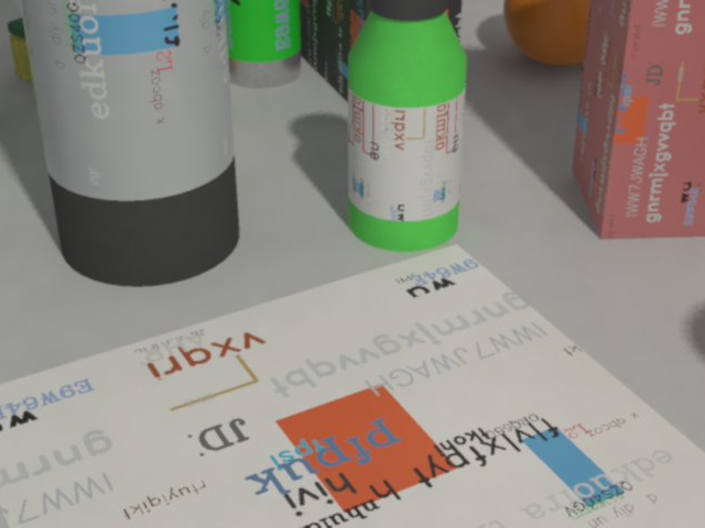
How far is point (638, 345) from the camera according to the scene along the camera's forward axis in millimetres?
437

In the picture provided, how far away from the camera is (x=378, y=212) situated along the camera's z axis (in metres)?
0.485

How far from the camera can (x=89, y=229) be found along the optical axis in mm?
461

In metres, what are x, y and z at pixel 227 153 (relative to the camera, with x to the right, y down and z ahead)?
(-0.050, -0.044, 0.469)

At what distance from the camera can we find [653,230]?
49.8 cm

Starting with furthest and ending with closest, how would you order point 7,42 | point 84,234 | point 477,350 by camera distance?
1. point 7,42
2. point 84,234
3. point 477,350

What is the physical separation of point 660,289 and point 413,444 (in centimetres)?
13.8

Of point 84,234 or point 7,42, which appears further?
point 7,42

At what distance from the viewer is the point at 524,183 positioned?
54.2 cm

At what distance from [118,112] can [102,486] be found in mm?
138

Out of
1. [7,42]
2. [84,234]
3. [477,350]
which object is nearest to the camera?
[477,350]

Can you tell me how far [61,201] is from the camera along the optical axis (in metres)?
0.465

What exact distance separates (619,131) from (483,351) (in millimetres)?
111

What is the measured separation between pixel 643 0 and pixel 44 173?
283mm

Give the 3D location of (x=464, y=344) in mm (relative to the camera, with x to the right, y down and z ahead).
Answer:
(42, 30, 437)

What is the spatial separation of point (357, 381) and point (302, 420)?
0.094 feet

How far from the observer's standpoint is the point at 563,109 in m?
0.608

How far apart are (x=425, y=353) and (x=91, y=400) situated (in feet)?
0.398

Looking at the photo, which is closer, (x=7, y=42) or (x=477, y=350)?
(x=477, y=350)

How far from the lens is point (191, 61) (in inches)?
16.96

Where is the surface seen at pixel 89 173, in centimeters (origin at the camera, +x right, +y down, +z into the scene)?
(-10.0, -3.5, 44.5)

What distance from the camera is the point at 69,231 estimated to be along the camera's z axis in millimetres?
470
